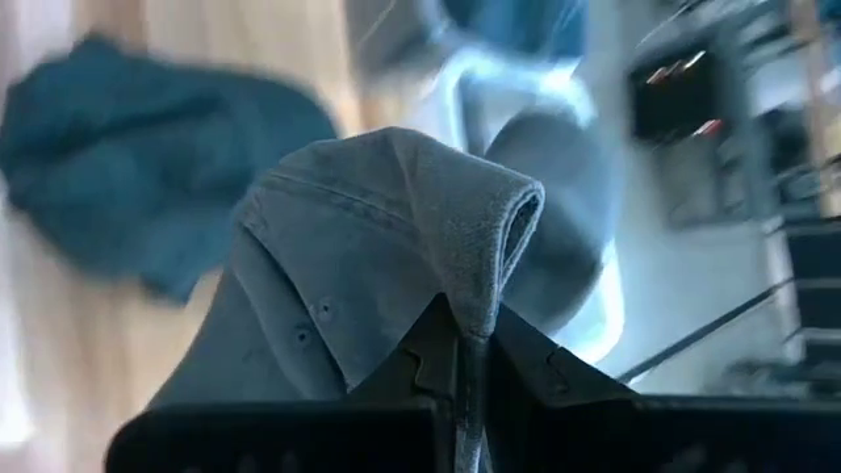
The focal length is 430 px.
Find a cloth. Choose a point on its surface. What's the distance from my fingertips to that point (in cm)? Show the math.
Where the fingertips would meet: pixel (470, 309), depth ≈ 10.9 cm
Cloth: pixel (141, 138), depth ≈ 25.9 cm
Forward = object depth - fingertip depth = 25.9 - 10.9 = 15.0 cm
Right of the fingertips ≈ -18.8 cm
Down from the fingertips ≈ -7.9 cm
Straight-line distance = √(forward² + right² + down²) = √(15.0² + (-18.8)² + (-7.9)²) = 25.3 cm
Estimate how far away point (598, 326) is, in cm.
39.1
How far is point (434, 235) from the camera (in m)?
0.104
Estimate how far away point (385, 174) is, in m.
0.128
